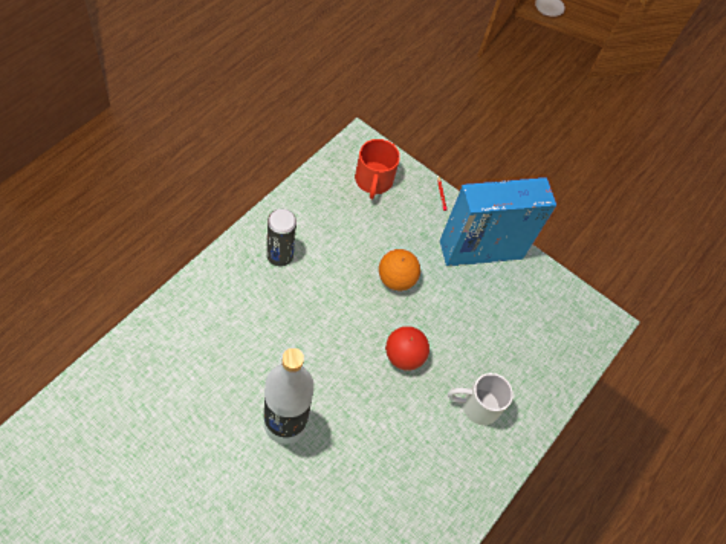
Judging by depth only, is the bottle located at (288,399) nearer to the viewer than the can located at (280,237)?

Yes.

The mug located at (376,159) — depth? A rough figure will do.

162 centimetres.

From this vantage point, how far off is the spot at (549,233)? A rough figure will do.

256 centimetres.

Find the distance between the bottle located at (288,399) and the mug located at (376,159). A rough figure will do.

65 centimetres.

